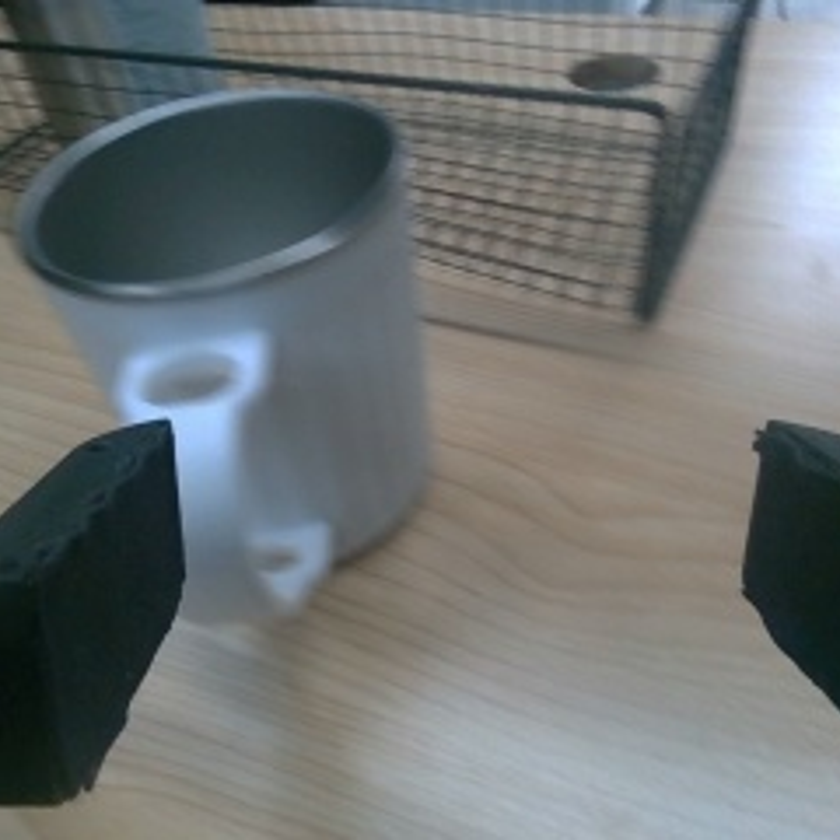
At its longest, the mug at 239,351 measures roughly 12.9 centimetres.
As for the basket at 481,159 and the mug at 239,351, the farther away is the basket.
